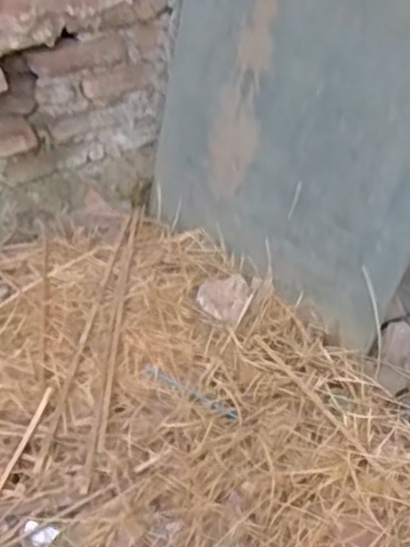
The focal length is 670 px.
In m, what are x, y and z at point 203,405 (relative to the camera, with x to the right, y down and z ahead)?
(-0.003, 0.231, 1.153)

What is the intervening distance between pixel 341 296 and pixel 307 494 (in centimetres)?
41.8

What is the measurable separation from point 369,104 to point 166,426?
640 millimetres

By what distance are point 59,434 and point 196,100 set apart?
0.74 m

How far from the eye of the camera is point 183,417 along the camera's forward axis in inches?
44.86

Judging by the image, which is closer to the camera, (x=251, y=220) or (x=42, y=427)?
(x=42, y=427)

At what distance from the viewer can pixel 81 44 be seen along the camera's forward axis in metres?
1.52

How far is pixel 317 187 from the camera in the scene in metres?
1.26

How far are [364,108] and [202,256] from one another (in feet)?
1.54

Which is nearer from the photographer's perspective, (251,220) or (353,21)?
(353,21)

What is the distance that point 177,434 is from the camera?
1.11 metres

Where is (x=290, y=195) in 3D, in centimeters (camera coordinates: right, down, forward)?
(16.6, -14.2, 130.4)

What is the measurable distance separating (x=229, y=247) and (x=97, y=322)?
1.043 ft

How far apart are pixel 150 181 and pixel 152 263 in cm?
29.7

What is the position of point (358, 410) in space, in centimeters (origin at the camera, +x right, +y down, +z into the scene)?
(26.2, 23.3, 109.5)

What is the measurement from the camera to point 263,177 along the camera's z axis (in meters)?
1.36

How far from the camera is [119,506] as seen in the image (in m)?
1.03

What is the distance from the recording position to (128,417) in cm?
114.1

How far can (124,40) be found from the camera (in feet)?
5.12

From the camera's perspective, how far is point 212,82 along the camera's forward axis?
142.2 centimetres
